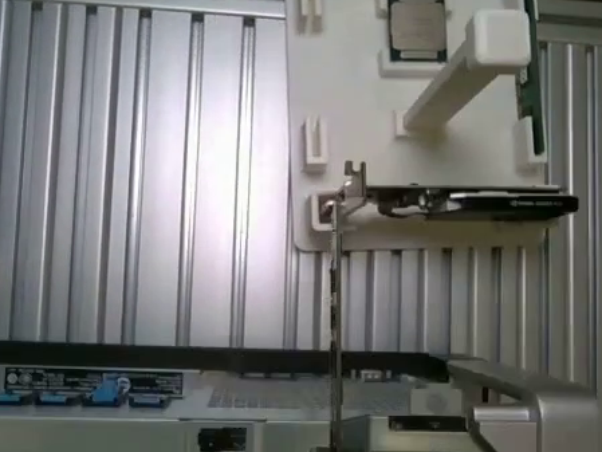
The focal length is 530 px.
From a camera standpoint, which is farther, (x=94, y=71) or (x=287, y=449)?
(x=94, y=71)

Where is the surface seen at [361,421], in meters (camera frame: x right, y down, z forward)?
(0.027, 0.088, 0.230)

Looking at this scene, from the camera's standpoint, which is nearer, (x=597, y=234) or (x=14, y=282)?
(x=14, y=282)

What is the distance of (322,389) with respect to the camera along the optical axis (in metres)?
0.295

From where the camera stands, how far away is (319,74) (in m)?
0.410

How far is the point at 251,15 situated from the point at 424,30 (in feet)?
0.437

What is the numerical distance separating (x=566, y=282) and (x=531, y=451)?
224 mm

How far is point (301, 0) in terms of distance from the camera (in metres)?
0.399

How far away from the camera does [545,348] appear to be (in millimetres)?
404

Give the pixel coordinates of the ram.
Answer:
(334, 327)

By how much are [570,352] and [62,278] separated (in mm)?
389

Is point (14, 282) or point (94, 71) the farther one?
point (94, 71)

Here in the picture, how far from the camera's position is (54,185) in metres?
0.389

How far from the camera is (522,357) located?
401 mm

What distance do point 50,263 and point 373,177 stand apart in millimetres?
244

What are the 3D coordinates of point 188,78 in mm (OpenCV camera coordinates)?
(-85, -111, 409)

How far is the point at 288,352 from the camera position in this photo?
1.220ft

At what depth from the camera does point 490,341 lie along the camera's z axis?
15.76 inches
